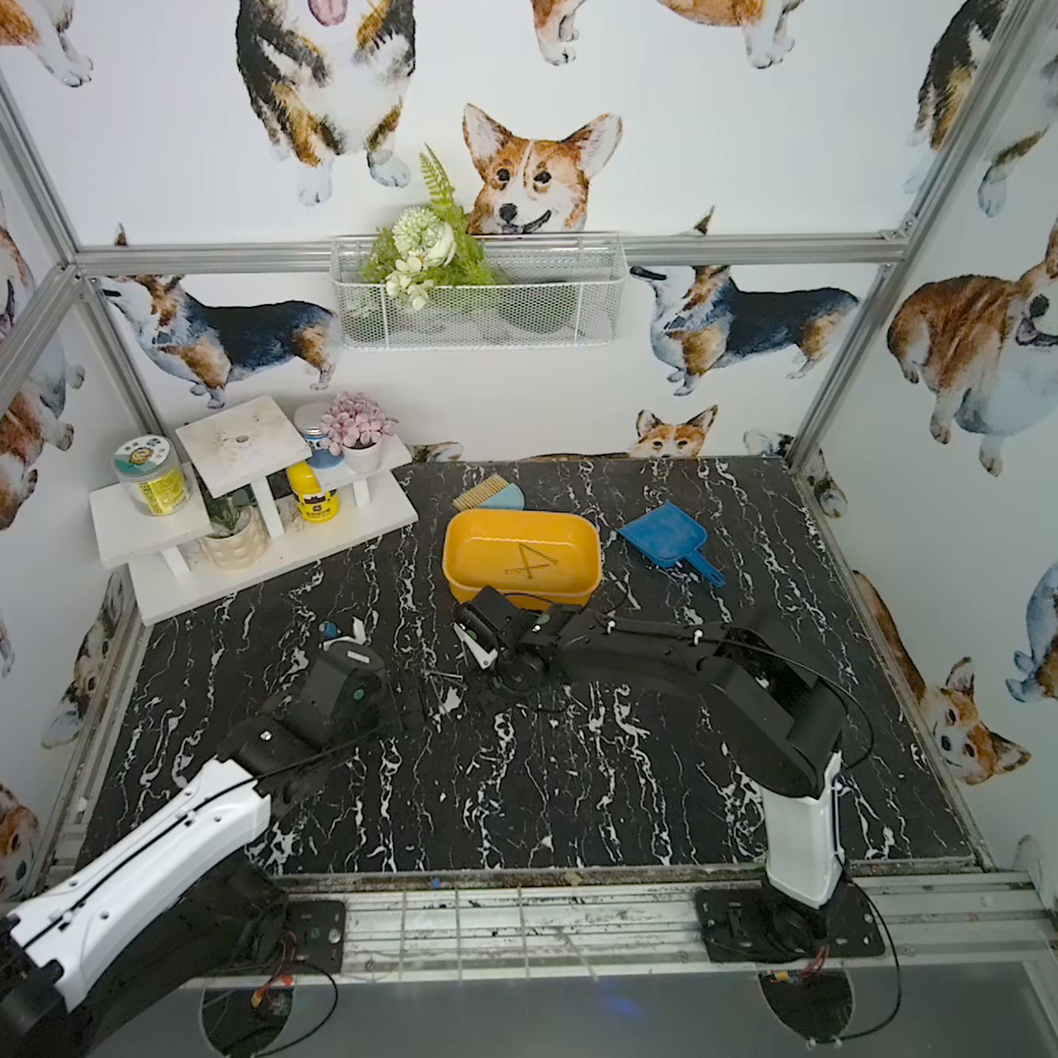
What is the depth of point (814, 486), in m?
1.255
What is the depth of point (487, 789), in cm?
86.2
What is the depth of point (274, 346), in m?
1.077
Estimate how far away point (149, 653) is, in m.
0.995
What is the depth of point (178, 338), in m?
1.061
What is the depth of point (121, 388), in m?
1.081
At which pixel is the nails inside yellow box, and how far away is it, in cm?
(551, 559), 110.1 cm
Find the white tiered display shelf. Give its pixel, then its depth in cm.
(271, 510), 106.0 cm
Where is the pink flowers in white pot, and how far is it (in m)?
(354, 428), 0.929 m
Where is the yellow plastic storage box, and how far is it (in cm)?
(545, 559), 110.0 cm
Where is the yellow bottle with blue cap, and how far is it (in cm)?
(316, 505), 109.5 cm
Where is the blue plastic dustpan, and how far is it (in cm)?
(669, 536), 113.4 cm
